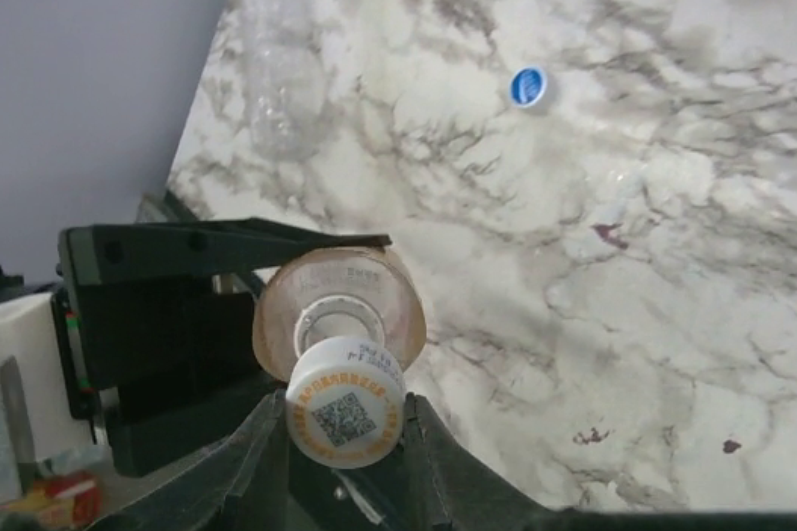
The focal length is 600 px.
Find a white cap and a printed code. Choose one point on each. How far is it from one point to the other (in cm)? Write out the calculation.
White cap: pixel (347, 388), depth ≈ 13.5 cm
Printed code: pixel (344, 418), depth ≈ 13.8 cm
Difference in the image plane ≈ 0.7 cm
Depth difference = 13.8 - 13.5 = 0.3 cm
Total distance = sqrt(difference in the image plane^2 + depth difference^2) = sqrt(0.7^2 + 0.3^2) = 0.8 cm
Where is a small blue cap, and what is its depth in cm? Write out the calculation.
Location: (528, 88)
Edge pixels: (528, 67), (528, 106)
Apparent size = 106 - 67 = 39 px
Actual size ≈ 2.7 cm
Depth = focal length * actual size / apparent size = 600 * 2.7 / 39 = 41.5 cm
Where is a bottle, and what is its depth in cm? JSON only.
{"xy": [283, 65], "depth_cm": 59.6}
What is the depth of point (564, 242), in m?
0.407
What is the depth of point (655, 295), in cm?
36.9
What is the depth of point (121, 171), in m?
0.739
